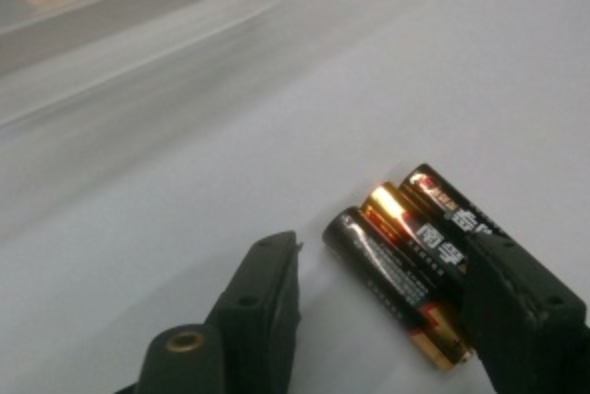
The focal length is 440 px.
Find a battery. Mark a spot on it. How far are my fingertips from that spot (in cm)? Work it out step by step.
Where the fingertips would meet: pixel (376, 269), depth ≈ 11.4 cm
Battery: pixel (363, 247), depth ≈ 11.9 cm
Ahead = object depth - fingertip depth = 11.9 - 11.4 = 0.5 cm
Right of the fingertips ≈ -0.3 cm
Down from the fingertips ≈ -0.6 cm
Distance = √(ahead² + right² + down²) = √(0.5² + (-0.3)² + (-0.6)²) = 0.8 cm
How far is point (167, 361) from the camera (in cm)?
6.2
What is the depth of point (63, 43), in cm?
14.8
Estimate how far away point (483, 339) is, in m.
0.088
